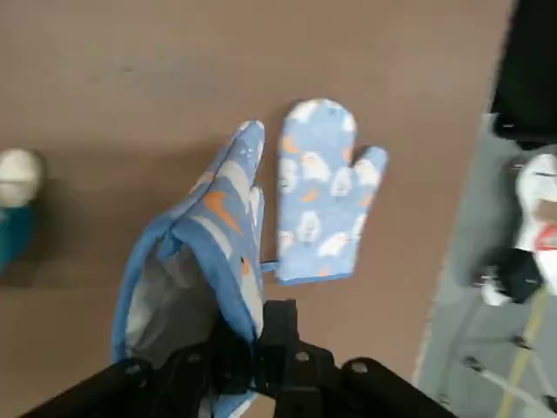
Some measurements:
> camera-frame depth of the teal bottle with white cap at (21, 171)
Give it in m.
0.323 meters
